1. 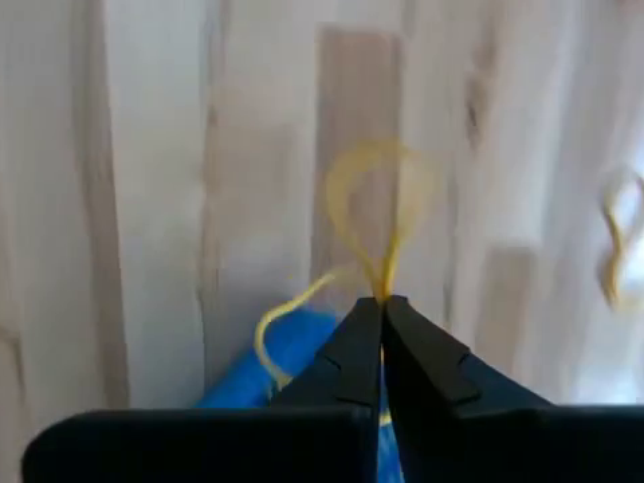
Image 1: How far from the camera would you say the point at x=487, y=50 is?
0.208 m
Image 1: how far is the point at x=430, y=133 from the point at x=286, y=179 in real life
0.075 m
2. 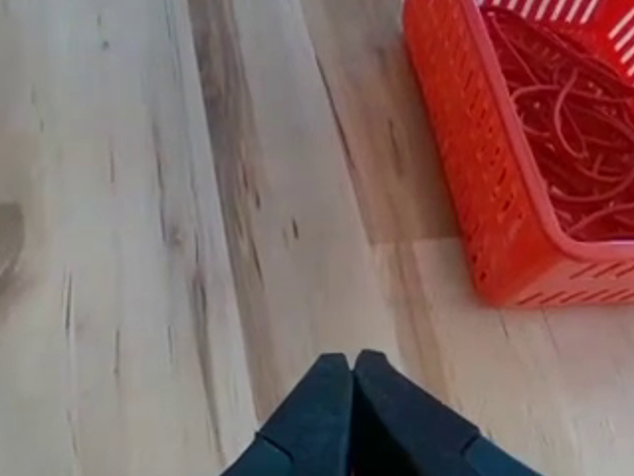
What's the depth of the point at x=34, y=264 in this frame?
0.176 m
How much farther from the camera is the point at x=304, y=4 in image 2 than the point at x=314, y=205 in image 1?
0.044 m
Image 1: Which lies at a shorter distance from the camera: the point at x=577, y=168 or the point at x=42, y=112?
The point at x=42, y=112
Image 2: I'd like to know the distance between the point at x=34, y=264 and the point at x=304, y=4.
0.147 m
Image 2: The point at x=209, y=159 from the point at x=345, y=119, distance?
0.052 m
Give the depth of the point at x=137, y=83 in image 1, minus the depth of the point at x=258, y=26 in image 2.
-0.060 m
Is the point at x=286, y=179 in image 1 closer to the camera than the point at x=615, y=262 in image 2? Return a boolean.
False
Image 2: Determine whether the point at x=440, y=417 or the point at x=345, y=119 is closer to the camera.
The point at x=440, y=417
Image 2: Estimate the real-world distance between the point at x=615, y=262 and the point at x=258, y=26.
0.153 m
